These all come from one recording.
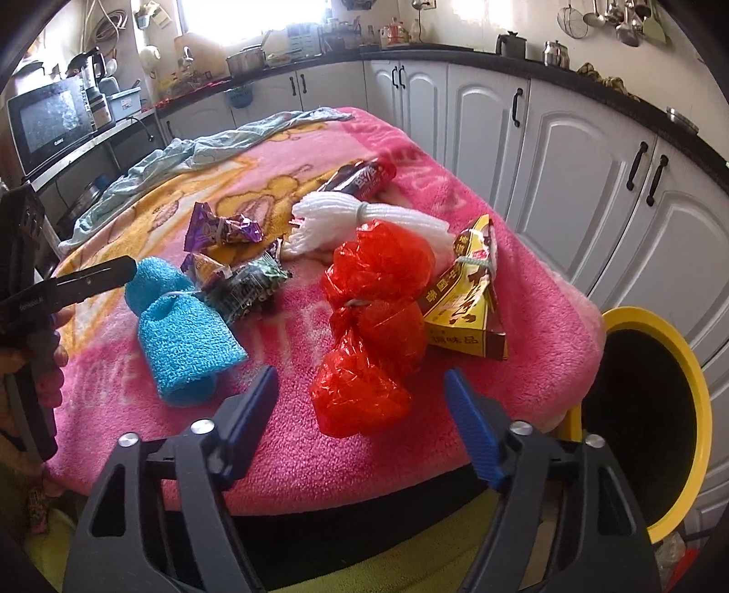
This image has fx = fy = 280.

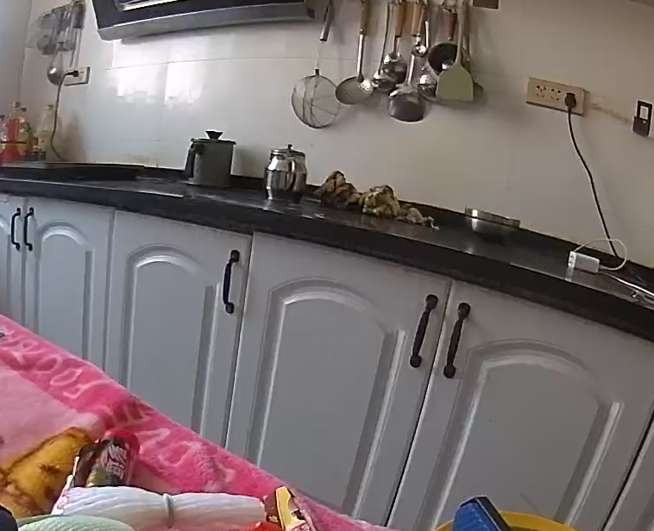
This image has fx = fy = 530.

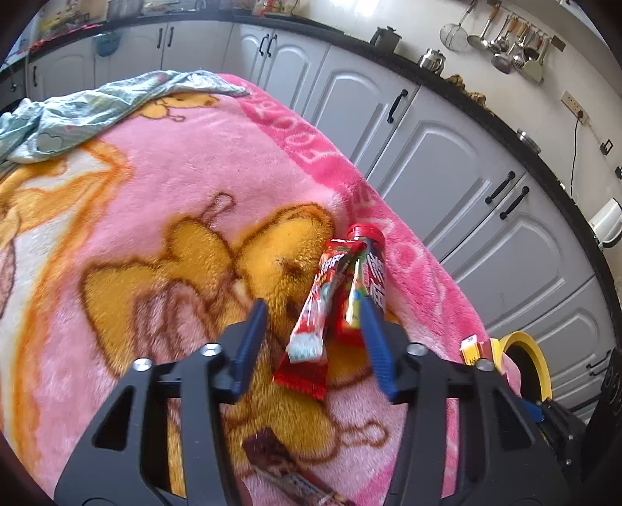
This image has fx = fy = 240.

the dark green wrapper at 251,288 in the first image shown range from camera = 18.6 cm
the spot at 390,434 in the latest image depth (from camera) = 11.5 cm
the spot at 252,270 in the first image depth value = 19.2 cm
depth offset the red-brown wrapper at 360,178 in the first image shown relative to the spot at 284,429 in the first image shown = 12.3 cm
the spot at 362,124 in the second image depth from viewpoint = 149.9 cm
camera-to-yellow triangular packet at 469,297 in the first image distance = 14.8 cm
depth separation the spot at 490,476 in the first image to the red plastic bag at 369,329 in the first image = 6.8 cm
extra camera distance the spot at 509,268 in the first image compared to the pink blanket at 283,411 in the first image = 4.3 cm
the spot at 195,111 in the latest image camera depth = 27.0 cm
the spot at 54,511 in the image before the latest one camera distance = 31.4 cm
